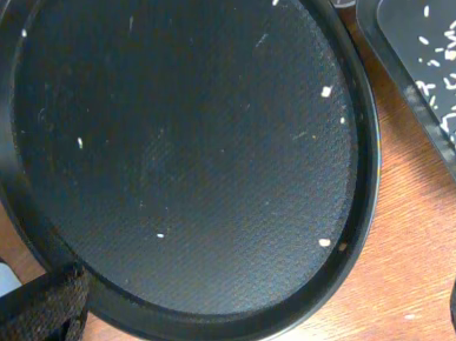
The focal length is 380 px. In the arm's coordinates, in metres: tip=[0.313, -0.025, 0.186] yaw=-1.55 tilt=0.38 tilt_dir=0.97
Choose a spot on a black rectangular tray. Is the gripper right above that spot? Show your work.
Black rectangular tray: pixel (448, 40)
Where the gripper would land: (351, 140)
Offset right in the picture: about 0.056 m
Offset up in the picture: about 0.069 m
Picture right, in the arm's axes = (cos(yaw), sin(yaw)) = (cos(-1.55), sin(-1.55)) = (0.021, -1.000)
Picture up, in the arm's axes = (-sin(yaw), cos(yaw)) = (1.000, 0.021)
Move = offset right * picture right + offset up * picture up = 0.056 * (0.021, -1.000) + 0.069 * (1.000, 0.021) = (0.070, -0.055) m
New position = tip + move = (0.313, -0.025) + (0.070, -0.055) = (0.383, -0.080) m
Length of the move = sqrt(0.070^2 + (-0.055)^2) = 0.089 m
Lined up (within 0.02 m)? 0.089 >= 0.02, so no
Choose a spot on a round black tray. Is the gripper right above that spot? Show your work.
Round black tray: pixel (177, 121)
Where the gripper would land: (351, 140)
Offset right in the picture: about -0.142 m
Offset up in the picture: about 0.006 m
Picture right, in the arm's axes = (cos(yaw), sin(yaw)) = (cos(-1.55), sin(-1.55)) = (0.021, -1.000)
Picture up, in the arm's axes = (-sin(yaw), cos(yaw)) = (1.000, 0.021)
Move = offset right * picture right + offset up * picture up = -0.142 * (0.021, -1.000) + 0.006 * (1.000, 0.021) = (0.003, 0.142) m
New position = tip + move = (0.313, -0.025) + (0.003, 0.142) = (0.316, 0.117) m
Length of the move = sqrt(0.003^2 + 0.142^2) = 0.142 m
Lined up (within 0.02 m)? 0.142 >= 0.02, so no
